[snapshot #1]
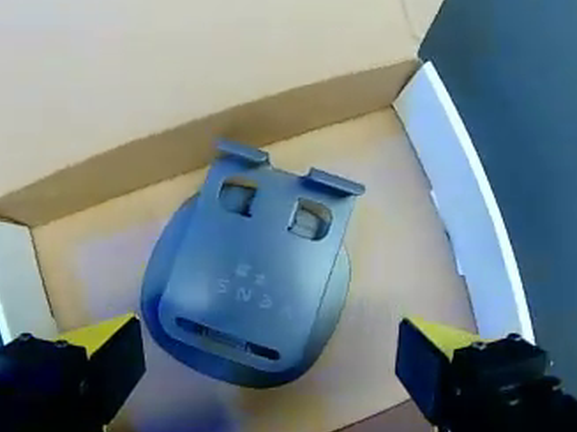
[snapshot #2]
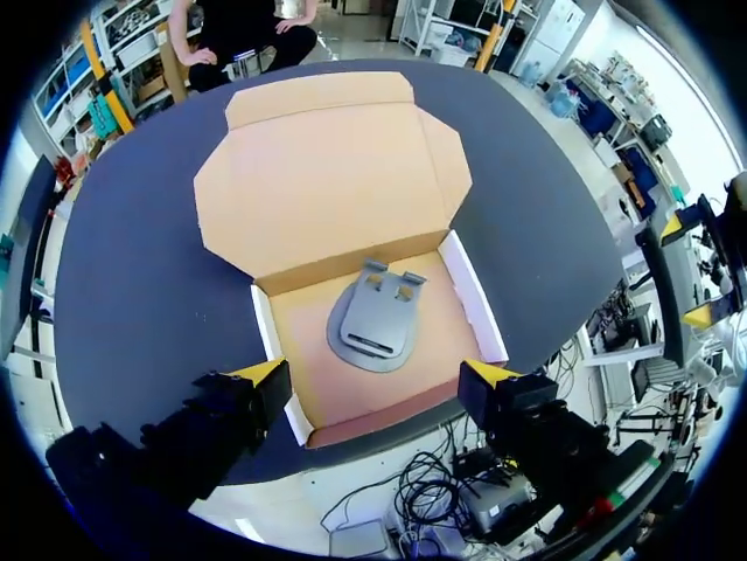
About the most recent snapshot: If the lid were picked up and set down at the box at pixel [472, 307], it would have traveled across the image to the right.
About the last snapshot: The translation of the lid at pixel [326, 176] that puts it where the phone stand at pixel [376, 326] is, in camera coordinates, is 4 cm right, 13 cm down and 1 cm forward.
